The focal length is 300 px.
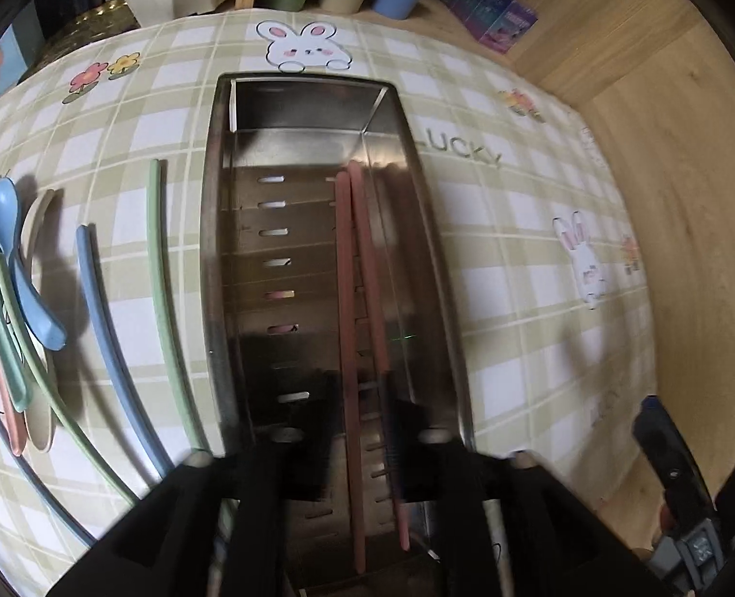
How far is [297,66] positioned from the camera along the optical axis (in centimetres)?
16.8

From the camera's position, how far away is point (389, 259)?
0.501 feet

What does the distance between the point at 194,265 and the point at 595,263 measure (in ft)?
1.118

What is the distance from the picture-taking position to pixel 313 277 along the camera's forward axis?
0.142 metres

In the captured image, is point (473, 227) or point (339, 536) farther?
point (473, 227)

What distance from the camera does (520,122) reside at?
249mm

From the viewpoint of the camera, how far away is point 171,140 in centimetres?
12.8

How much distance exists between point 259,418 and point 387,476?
2.82 inches

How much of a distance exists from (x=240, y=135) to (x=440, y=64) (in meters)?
0.222

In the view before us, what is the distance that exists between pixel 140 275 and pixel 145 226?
26mm

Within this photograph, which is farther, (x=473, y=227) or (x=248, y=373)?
(x=473, y=227)

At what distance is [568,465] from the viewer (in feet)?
0.593

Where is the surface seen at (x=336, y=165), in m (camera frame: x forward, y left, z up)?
(0.159, 0.018, 0.077)

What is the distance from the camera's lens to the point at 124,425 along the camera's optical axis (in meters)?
0.096

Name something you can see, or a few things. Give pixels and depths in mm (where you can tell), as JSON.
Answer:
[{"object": "green chopstick", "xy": [160, 281], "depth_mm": 116}, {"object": "blue chopstick", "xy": [102, 334]}, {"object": "long steel utensil tray", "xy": [216, 281], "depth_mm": 90}]

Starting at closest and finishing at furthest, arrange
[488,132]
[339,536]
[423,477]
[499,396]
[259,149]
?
1. [423,477]
2. [339,536]
3. [259,149]
4. [499,396]
5. [488,132]

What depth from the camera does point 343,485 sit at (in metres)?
0.125

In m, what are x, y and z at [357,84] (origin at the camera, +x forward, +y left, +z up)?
(0.130, 0.005, 0.115)
